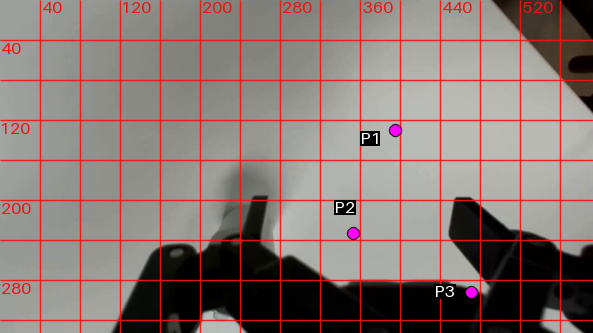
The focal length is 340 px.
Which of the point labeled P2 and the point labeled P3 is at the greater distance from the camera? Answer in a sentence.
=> Comparing the point labeled P3 and the point labeled P2, the more distant object is the point labeled P2.
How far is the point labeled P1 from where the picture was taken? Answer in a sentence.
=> The z-distance from the camera to the point labeled P1 is 17.2 in.
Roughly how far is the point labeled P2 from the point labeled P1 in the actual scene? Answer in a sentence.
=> A straight line from the point labeled P2 to the point labeled P1 would be 6.1 in long.
